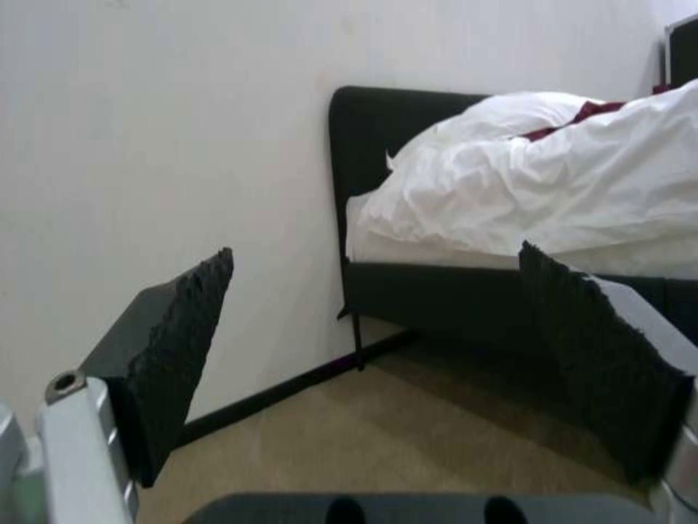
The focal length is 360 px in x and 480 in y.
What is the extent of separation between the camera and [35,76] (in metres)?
0.869

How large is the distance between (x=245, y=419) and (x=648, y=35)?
369.0 centimetres

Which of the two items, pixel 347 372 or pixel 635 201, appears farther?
pixel 347 372

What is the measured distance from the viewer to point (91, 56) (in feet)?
3.054

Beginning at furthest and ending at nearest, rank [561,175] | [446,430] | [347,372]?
[347,372] > [446,430] > [561,175]

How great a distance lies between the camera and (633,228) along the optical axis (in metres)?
0.564

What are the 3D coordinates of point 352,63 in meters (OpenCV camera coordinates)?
(0.001, -0.584, 1.363)

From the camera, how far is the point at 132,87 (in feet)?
3.229

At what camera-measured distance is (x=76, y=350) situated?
0.916m

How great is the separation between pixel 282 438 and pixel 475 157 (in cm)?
78.3

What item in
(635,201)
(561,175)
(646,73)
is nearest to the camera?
(635,201)

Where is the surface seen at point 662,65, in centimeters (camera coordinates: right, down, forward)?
(265.3, -127.2, 300.2)

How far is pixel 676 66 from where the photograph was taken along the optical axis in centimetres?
281.8

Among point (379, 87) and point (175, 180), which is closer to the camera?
point (175, 180)

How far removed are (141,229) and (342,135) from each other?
71.7 cm

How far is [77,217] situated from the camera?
36.16 inches

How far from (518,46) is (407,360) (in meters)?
1.449

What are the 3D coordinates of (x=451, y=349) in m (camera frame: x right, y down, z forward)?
(0.399, 0.256, 1.405)

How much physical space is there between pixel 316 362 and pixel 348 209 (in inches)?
17.64

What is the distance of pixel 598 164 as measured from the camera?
2.006ft

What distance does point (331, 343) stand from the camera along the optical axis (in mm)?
1350

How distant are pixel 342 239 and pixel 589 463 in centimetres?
91.9

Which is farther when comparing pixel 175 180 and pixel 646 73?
pixel 646 73
